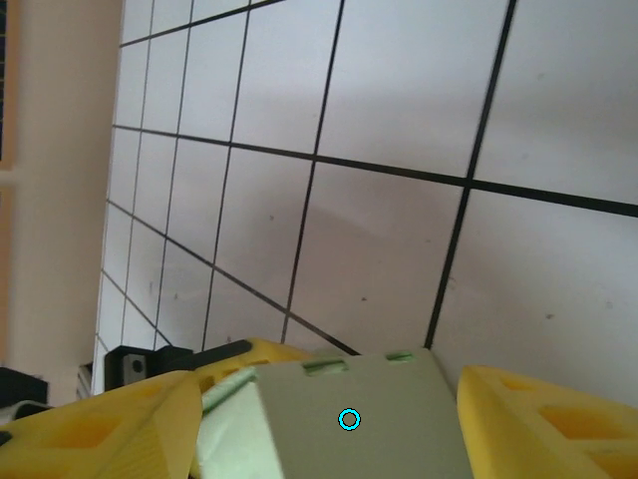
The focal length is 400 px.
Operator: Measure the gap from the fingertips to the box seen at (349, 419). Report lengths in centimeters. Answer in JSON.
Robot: {"estimate_cm": 3.5}
